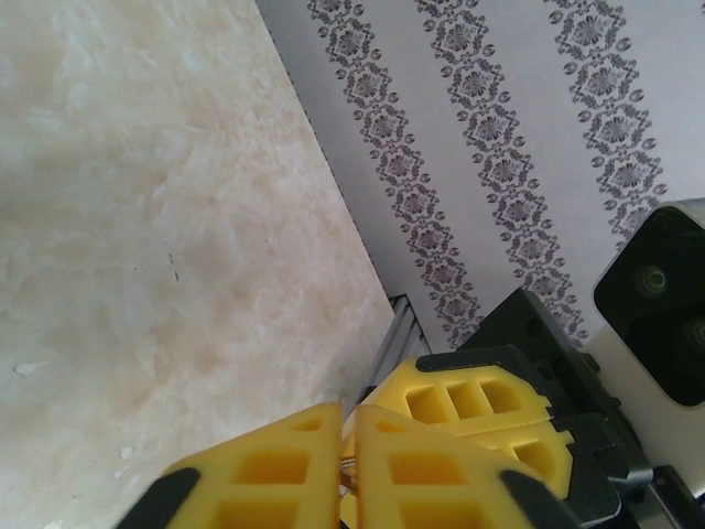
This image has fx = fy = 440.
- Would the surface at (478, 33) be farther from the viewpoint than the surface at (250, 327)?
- Yes.
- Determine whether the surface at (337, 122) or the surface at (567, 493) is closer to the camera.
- The surface at (567, 493).
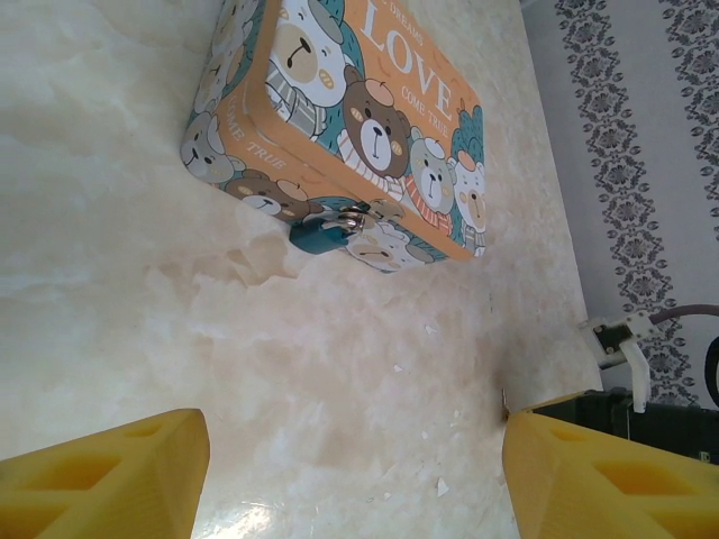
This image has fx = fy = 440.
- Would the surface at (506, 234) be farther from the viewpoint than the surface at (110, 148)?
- Yes.
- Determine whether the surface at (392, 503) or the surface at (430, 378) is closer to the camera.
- The surface at (392, 503).
